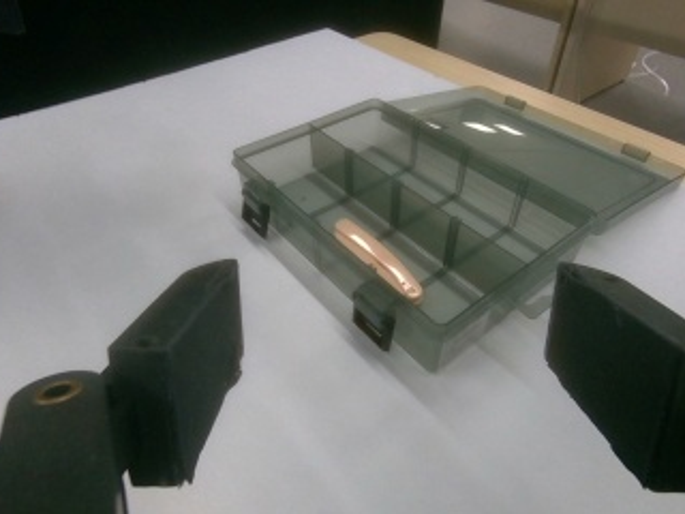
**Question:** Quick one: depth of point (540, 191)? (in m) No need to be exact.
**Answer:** 0.28 m.

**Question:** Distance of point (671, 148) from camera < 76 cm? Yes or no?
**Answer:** Yes.

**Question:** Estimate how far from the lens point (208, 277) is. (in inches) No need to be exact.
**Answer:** 3 in.

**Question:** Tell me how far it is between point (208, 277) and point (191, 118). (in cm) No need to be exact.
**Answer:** 39 cm.

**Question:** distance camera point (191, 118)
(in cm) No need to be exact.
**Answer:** 44 cm.

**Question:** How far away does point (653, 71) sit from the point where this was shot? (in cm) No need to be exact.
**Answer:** 187 cm.

